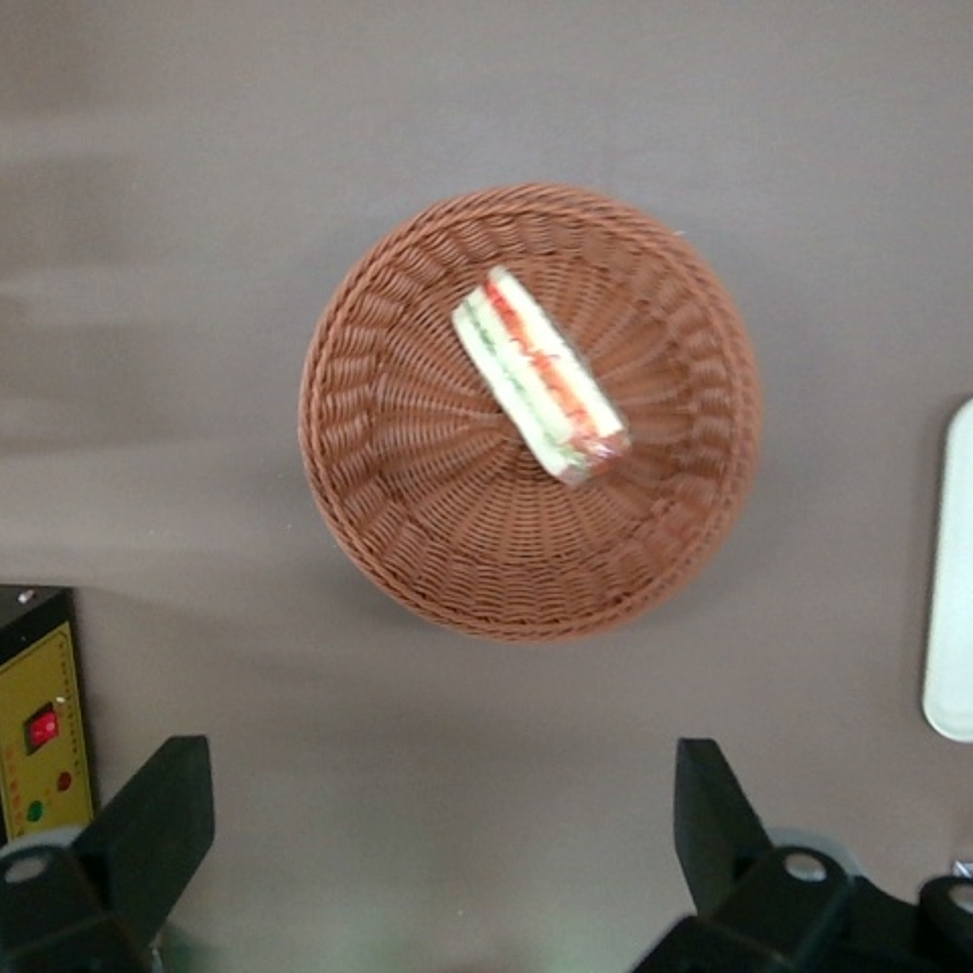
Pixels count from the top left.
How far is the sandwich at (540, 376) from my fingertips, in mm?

311mm

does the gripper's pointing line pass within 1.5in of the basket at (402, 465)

no

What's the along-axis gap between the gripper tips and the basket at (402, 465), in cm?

39.7cm

